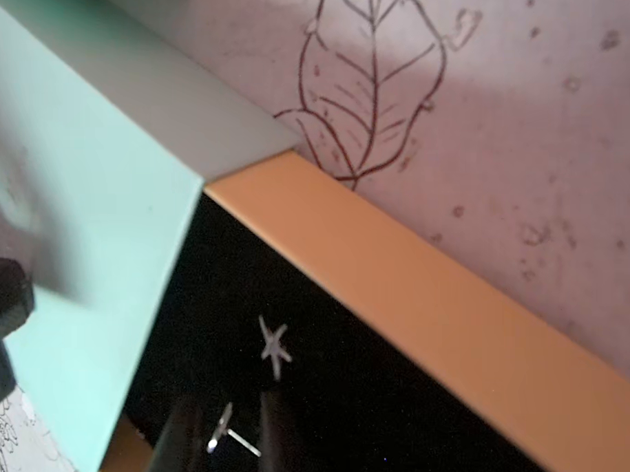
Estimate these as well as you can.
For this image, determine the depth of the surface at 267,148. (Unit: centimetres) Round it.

The surface at 267,148 sits about 9 centimetres away.

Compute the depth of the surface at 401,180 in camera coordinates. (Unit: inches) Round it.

4 inches from the camera.

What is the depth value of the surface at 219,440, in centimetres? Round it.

11 centimetres, roughly.

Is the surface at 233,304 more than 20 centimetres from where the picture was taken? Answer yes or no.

no

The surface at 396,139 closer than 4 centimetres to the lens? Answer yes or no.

no

